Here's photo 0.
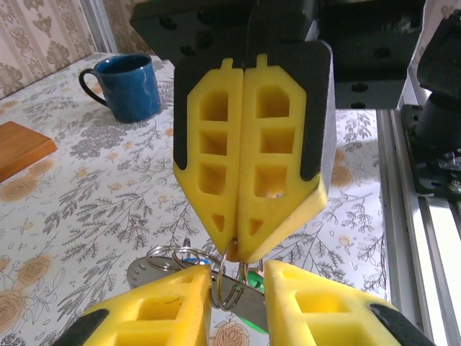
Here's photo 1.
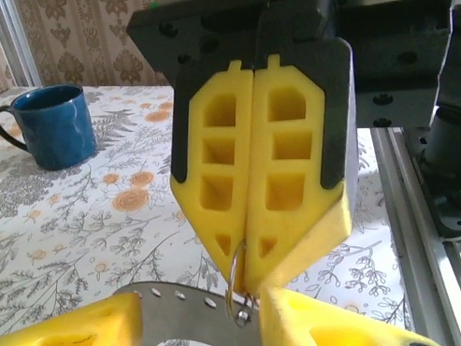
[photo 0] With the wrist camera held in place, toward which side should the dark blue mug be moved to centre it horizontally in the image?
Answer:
right
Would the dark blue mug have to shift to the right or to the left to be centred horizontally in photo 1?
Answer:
right
